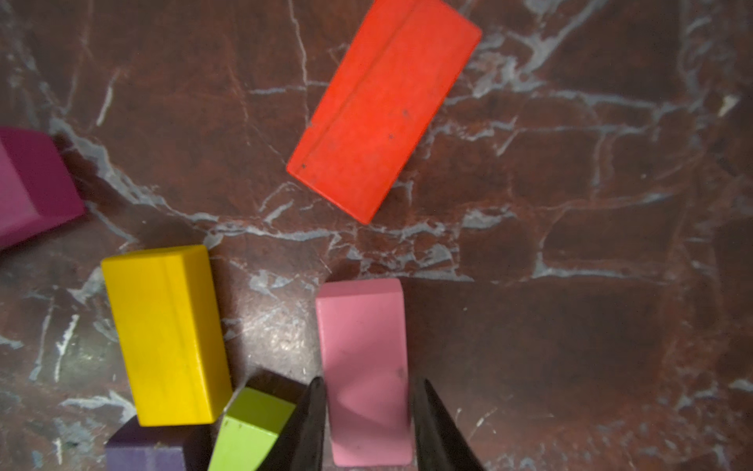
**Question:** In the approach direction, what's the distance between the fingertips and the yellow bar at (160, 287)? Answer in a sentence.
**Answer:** Counting only the direction the gripper points, the yellow bar at (160, 287) is ahead of the jaw tips by 0.9 cm.

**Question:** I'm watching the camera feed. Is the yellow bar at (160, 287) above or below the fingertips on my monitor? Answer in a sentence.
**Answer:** The yellow bar at (160, 287) appears above the fingertips in the image.

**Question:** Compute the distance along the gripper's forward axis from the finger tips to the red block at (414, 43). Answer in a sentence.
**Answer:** The axial distance from the jaws to the red block at (414, 43) is 2.6 cm.

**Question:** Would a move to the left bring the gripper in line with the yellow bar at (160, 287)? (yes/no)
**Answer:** yes

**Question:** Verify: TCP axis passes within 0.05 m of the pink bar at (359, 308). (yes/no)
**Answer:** yes

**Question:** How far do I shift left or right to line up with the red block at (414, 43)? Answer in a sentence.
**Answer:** The left/right displacement of the red block at (414, 43) relative to the tool tip is 1.2 cm to the right.

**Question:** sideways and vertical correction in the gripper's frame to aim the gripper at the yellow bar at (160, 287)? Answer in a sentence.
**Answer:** The sideways and vertical offset from the gripper's axis to the yellow bar at (160, 287) is 7.0 cm to the left and 3.4 cm up.

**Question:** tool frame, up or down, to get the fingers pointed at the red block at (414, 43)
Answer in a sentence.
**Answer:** To aim directly at the red block at (414, 43), the end effector must shift, in its own frame, up.

